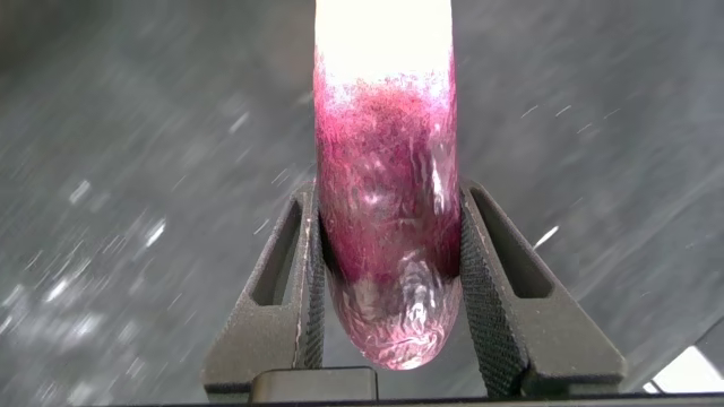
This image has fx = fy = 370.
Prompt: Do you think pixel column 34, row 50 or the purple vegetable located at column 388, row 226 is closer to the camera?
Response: The purple vegetable located at column 388, row 226.

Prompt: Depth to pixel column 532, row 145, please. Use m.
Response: 0.221 m.

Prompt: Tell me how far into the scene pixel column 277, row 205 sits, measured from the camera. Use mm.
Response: 184 mm.

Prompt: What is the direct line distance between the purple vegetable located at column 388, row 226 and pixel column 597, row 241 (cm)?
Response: 22.5 cm.

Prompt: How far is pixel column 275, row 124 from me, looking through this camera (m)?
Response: 0.175 m.

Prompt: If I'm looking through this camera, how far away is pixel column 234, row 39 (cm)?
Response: 16.2 cm.

